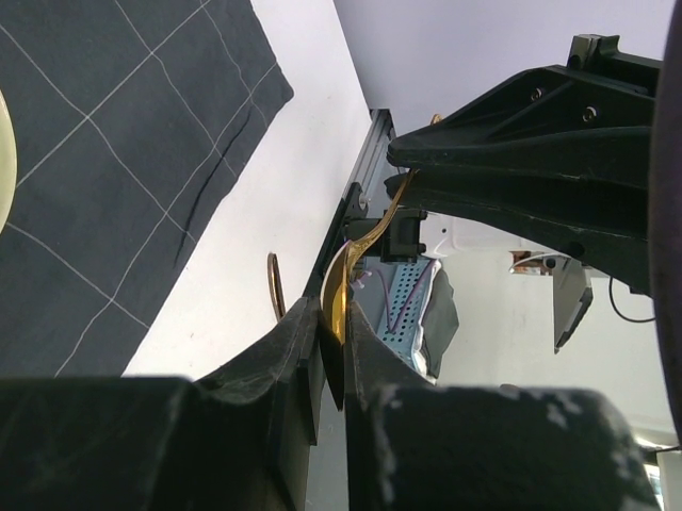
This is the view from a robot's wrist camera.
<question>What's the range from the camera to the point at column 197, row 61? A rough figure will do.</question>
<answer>approximately 0.38m</answer>
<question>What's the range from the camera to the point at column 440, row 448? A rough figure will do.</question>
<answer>approximately 0.03m</answer>
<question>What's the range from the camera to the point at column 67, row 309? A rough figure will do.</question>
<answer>approximately 0.28m</answer>
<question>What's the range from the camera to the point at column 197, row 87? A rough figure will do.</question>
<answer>approximately 0.38m</answer>
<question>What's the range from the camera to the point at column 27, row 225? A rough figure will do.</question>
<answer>approximately 0.25m</answer>
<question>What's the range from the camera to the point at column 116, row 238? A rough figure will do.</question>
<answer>approximately 0.31m</answer>
